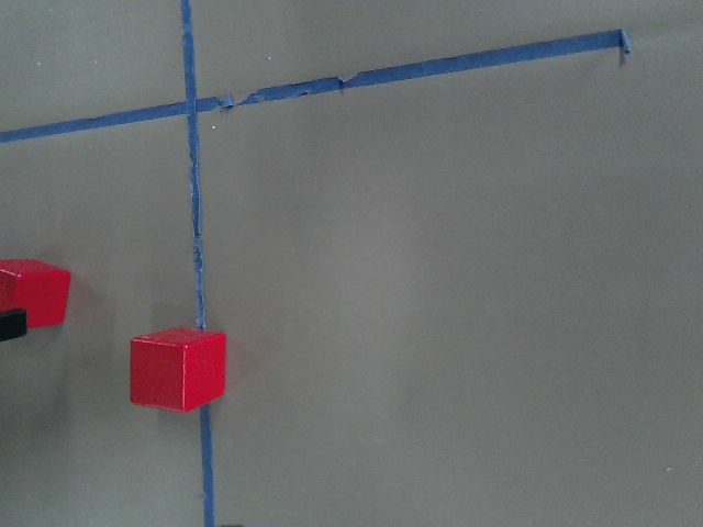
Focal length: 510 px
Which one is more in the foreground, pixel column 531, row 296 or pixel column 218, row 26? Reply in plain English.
Pixel column 531, row 296 sits closer.
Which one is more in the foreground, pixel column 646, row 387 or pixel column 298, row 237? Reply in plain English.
Pixel column 646, row 387 sits closer.
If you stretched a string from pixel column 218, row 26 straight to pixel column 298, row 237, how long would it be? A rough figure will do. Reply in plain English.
Straight line: 178 millimetres.
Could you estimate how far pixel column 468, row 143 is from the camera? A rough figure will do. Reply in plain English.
The depth is 336 millimetres.
